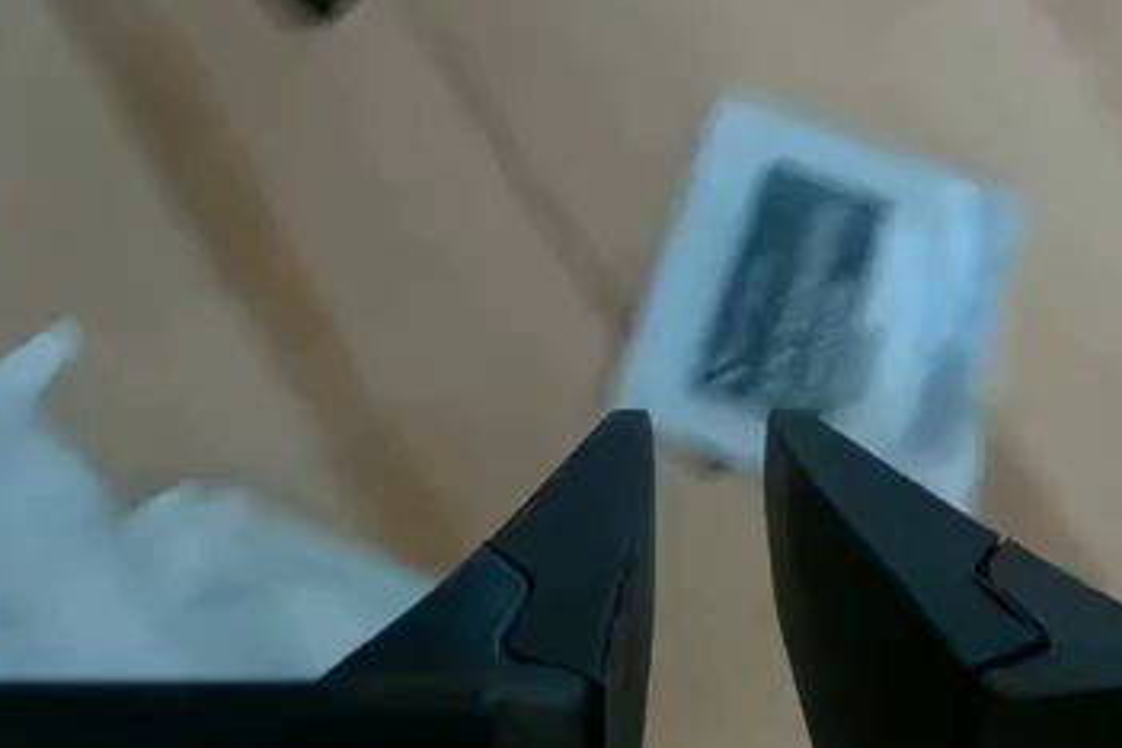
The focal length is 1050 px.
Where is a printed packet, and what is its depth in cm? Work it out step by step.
Location: (848, 311)
Endpoints: (656, 255), (989, 366)
Span in pixels = √((989 − 656)² + (366 − 255)²) = 351 px
Physical span ≈ 5.4 cm
Distance from the camera = focal length × physical span ÷ span in pixels = 1050 × 5.4 ÷ 351 = 16.2 cm
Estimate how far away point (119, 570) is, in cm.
13.9
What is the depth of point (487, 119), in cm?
15.5
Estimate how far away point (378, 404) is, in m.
0.15
